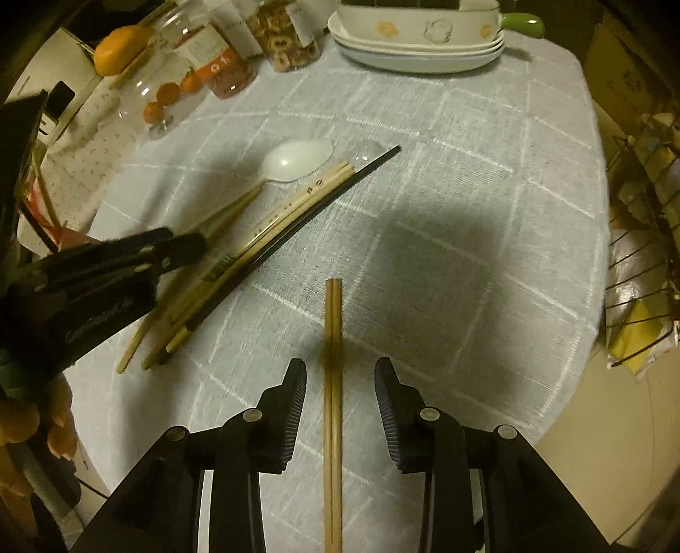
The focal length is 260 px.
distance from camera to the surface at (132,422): 0.190 m
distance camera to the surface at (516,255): 0.127 m
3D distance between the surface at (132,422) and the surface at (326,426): 0.228 m
